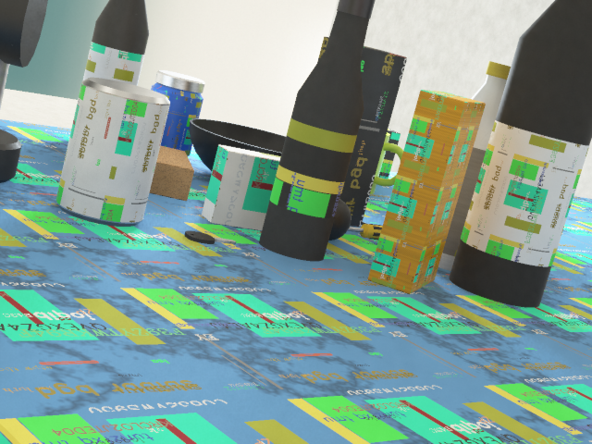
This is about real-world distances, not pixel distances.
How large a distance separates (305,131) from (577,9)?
264 millimetres

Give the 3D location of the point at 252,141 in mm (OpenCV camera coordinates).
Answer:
(-53, -99, 1340)

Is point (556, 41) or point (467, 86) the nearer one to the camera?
point (556, 41)

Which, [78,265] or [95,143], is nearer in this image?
[78,265]

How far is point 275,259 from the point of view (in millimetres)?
931

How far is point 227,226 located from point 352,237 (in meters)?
0.160

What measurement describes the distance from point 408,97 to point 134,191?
4711mm

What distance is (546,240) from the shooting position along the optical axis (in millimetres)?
988

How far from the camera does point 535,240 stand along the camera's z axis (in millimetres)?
983

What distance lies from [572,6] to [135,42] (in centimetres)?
48.3

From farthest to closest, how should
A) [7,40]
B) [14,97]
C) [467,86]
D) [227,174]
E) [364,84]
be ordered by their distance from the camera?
1. [14,97]
2. [467,86]
3. [364,84]
4. [227,174]
5. [7,40]

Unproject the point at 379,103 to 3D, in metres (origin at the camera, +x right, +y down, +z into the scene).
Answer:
(0.087, -0.124, 1.144)

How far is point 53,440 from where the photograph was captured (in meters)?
0.482

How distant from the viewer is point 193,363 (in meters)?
0.627

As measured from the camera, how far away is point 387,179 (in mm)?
1423

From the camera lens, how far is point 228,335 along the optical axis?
69.4cm

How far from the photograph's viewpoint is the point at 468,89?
5.094m
